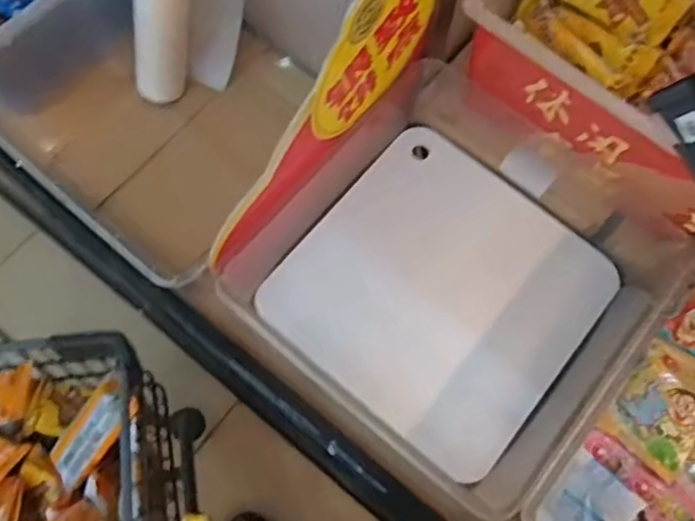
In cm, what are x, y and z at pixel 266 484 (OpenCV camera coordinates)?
(-16.3, 45.0, 127.6)

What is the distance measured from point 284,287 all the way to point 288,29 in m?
0.311

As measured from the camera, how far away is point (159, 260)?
2.511 ft

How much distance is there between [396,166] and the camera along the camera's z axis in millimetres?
649

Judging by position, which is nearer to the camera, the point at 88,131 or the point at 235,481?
the point at 88,131

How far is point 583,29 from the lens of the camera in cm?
61.4

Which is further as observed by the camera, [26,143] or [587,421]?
[26,143]

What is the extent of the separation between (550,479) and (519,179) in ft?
0.961

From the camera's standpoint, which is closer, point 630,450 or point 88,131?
point 630,450

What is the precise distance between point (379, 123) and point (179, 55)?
23.4 cm

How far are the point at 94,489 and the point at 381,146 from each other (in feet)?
1.542

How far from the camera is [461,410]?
56.9 cm

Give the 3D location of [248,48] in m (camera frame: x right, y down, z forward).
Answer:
(-0.117, -0.250, 0.749)

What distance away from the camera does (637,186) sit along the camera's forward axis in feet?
1.836

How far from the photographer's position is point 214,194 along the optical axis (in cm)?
79.4

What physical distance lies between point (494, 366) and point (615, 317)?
12.7 cm

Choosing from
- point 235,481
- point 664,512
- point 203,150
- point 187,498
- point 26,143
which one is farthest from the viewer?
point 235,481

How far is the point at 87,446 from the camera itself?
686 mm

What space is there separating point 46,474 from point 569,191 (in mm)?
629

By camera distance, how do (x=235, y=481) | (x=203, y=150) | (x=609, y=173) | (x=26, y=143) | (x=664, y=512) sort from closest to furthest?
(x=664, y=512), (x=609, y=173), (x=26, y=143), (x=203, y=150), (x=235, y=481)

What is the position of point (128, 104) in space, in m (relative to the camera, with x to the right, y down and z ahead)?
(-0.257, -0.183, 0.743)

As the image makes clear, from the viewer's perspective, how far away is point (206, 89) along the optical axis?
75.3cm

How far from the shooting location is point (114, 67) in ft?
2.418
